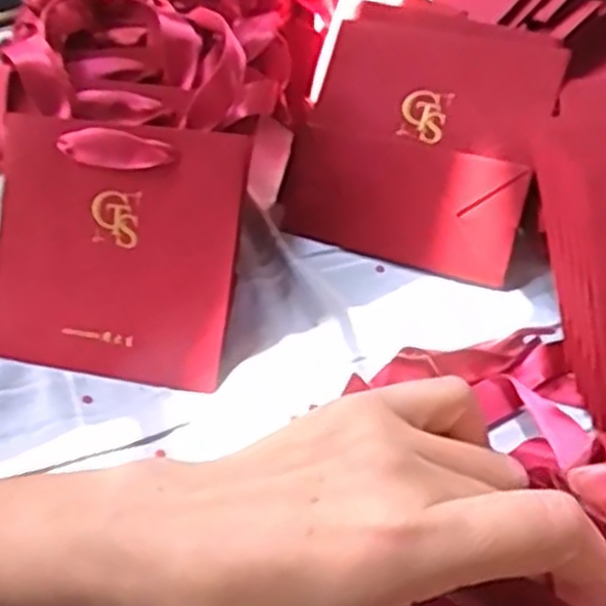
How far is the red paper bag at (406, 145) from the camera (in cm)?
49.9
